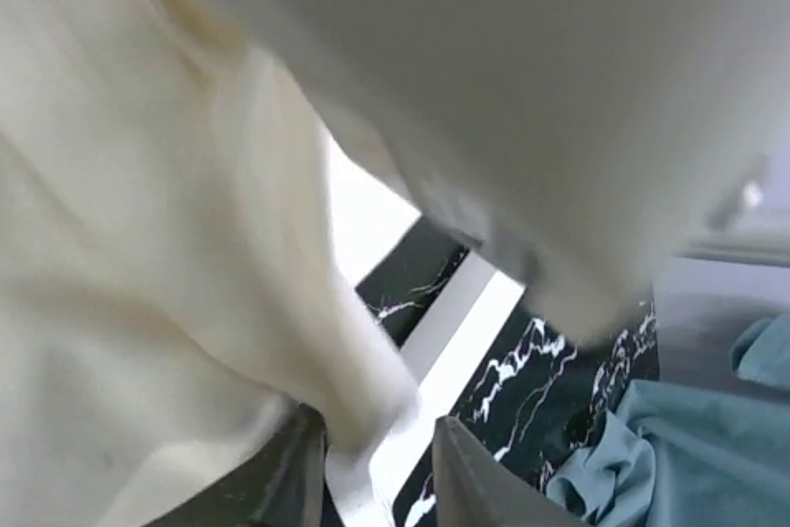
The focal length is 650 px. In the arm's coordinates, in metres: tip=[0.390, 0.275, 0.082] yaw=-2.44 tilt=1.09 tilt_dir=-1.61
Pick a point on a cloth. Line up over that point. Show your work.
Cloth: at (98, 289)
Spot straight below the gripper: (210, 394)
Offset right in the image ≈ -0.033 m
Offset up in the image ≈ 0.032 m
Image right, in the arm's axes = (cos(yaw), sin(yaw)) = (cos(-2.44), sin(-2.44)) = (-0.764, -0.645)
Image up, in the arm's axes = (-sin(yaw), cos(yaw)) = (0.645, -0.764)
Move = offset right × image right + offset up × image up = -0.033 × (-0.764, -0.645) + 0.032 × (0.645, -0.764) = (0.046, -0.003) m
New position = tip + move = (0.390, 0.275) + (0.046, -0.003) = (0.436, 0.272) m
Length of the move = √(0.046² + (-0.003)²) = 0.046 m
Lined up before moving (within 0.02 m)? 0.046 ≥ 0.02, so no
